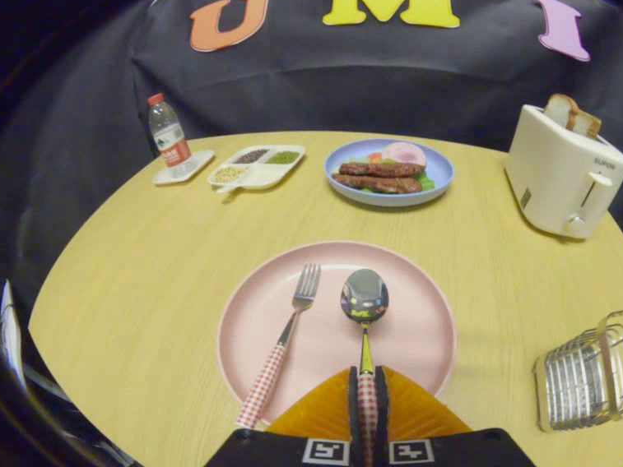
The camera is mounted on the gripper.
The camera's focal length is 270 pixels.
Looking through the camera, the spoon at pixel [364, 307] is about 0.170 metres away.
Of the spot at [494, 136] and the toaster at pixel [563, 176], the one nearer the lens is the toaster at pixel [563, 176].
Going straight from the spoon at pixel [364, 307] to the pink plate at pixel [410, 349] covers 0.073 metres.
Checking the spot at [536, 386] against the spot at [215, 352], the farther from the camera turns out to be the spot at [215, 352].
